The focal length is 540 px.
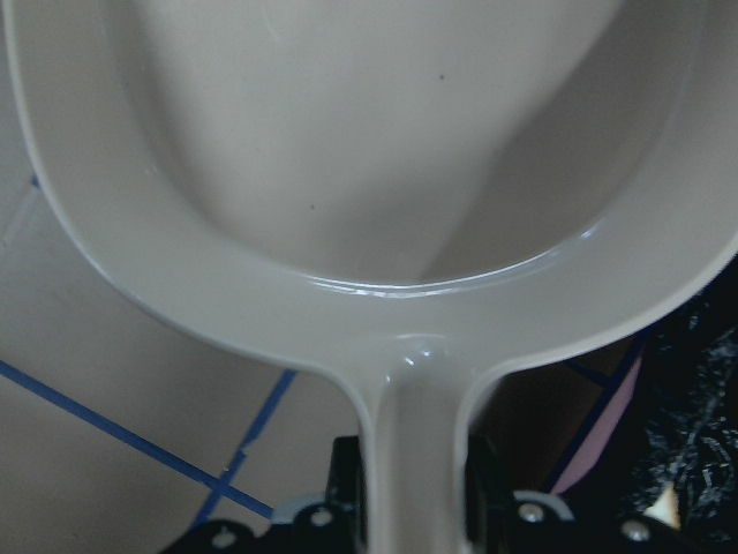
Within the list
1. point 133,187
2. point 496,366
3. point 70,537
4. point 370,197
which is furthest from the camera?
point 70,537

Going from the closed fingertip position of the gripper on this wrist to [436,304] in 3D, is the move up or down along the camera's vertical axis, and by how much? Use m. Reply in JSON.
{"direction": "up", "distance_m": 0.048}

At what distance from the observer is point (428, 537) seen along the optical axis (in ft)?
0.45

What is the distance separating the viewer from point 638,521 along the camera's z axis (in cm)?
10.5

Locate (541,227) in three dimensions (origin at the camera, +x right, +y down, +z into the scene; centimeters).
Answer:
(6.4, -1.8, 20.1)

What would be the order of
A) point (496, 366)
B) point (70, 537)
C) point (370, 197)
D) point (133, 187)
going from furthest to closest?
1. point (70, 537)
2. point (370, 197)
3. point (133, 187)
4. point (496, 366)

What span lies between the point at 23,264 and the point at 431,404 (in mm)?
391

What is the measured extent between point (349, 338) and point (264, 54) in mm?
110

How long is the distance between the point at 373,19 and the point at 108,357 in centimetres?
34.8

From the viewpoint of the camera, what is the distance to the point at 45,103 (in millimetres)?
155

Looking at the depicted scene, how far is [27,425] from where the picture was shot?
0.42m

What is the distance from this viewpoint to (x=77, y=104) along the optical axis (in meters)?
0.17

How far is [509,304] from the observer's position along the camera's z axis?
7.04 inches

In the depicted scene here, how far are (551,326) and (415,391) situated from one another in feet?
0.15

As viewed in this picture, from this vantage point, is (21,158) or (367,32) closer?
(367,32)

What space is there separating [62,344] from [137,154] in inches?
11.67

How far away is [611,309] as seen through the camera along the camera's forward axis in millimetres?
154

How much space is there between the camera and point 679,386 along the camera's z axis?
359mm

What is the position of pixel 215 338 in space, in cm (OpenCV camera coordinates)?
(-4.4, 1.7, 15.0)

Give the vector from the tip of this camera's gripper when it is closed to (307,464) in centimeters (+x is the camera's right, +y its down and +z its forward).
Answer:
(-6.5, 9.7, 28.2)

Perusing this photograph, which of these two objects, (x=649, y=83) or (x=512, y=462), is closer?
(x=649, y=83)

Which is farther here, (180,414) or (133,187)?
(180,414)

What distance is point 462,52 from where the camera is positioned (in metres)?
0.19

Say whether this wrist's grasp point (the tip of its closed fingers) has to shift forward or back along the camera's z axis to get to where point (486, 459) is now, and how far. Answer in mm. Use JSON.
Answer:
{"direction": "back", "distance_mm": 19}

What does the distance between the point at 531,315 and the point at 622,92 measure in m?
0.09

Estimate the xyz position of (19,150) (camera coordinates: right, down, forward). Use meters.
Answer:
(-0.268, -0.096, 0.405)

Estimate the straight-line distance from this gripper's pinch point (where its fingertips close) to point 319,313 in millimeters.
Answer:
58
